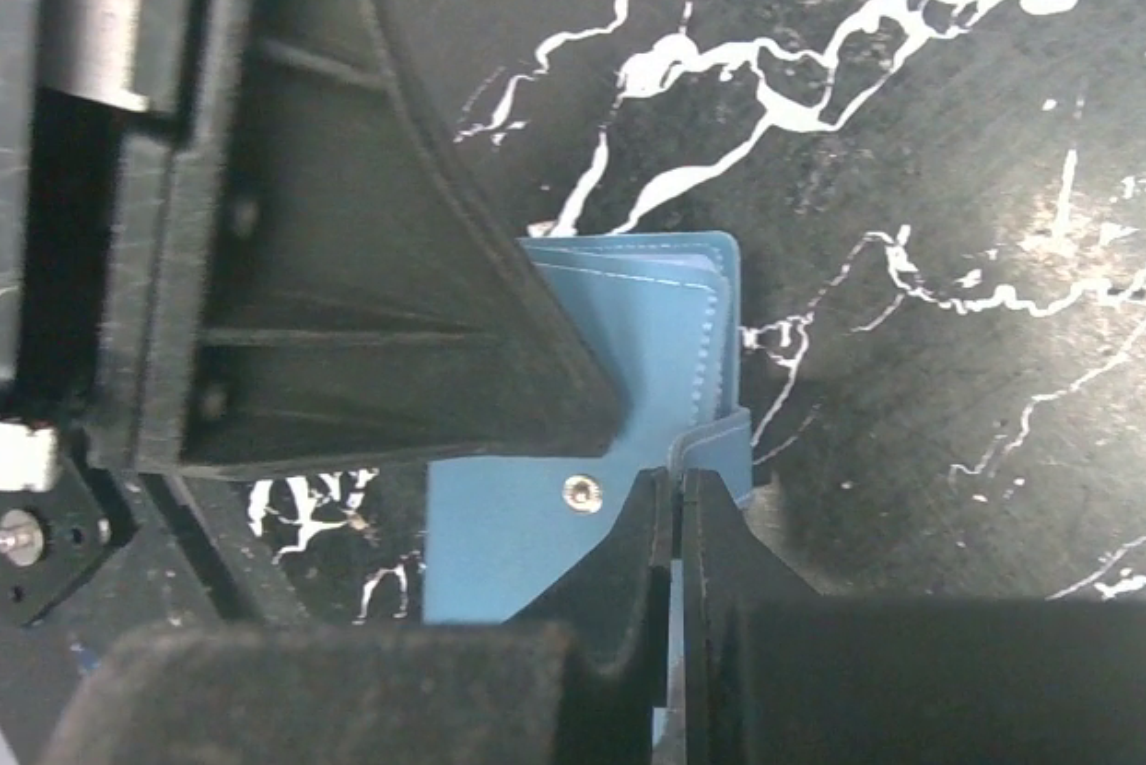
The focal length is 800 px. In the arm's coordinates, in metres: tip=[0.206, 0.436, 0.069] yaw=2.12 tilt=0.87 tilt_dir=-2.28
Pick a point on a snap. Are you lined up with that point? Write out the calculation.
Snap: pixel (584, 491)
Going straight down, the gripper lands at: (725, 443)
Error right in the image ~ -0.019 m
Error up in the image ~ -0.007 m
Image right, in the arm's axes = (cos(yaw), sin(yaw)) = (cos(2.12), sin(2.12)) = (-0.522, 0.853)
Image up, in the arm's axes = (-sin(yaw), cos(yaw)) = (-0.853, -0.522)
Move = error right * image right + error up * image up = -0.019 * (-0.522, 0.853) + (-0.007) * (-0.853, -0.522) = (0.016, -0.013) m
New position = tip + move = (0.206, 0.436) + (0.016, -0.013) = (0.222, 0.423) m
Length of the move = sqrt(0.016**2 + (-0.013)**2) = 0.021 m
Lined up (within 0.02 m)? 0.021 >= 0.02, so no
